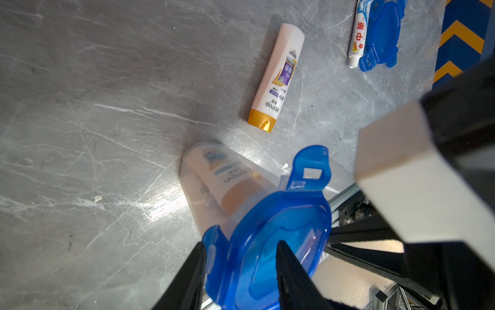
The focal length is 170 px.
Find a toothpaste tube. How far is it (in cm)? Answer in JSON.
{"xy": [356, 48], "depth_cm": 27.0}
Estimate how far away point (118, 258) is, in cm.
20.8
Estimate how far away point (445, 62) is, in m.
0.450
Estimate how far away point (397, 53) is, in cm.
34.1
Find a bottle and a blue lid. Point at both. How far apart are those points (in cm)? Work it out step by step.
Bottle: at (279, 72), depth ≈ 20.8 cm
Blue lid: at (291, 216), depth ≈ 9.9 cm
Offset in the image plane ≈ 12.5 cm
Depth offset = 20.8 − 9.9 = 10.9 cm
Straight-line distance = √(offset in the image plane² + depth offset²) = √(12.5² + 10.9²) = 16.6 cm
